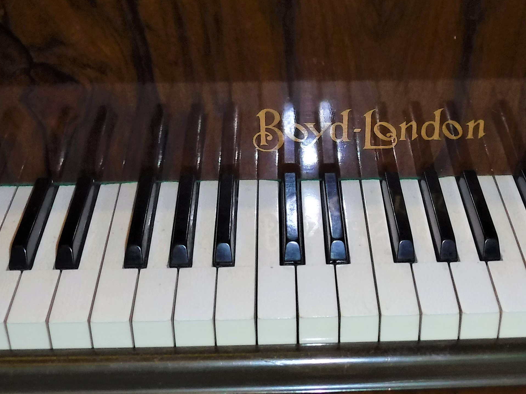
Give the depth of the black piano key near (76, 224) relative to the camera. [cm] ~58.0cm
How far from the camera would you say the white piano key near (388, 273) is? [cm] ~56.9cm
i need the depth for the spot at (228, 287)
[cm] ~55.7cm
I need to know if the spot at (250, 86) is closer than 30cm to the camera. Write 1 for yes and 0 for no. 0
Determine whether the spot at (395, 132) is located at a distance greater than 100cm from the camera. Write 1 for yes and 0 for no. 0
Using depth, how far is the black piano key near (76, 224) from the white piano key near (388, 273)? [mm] ~195mm
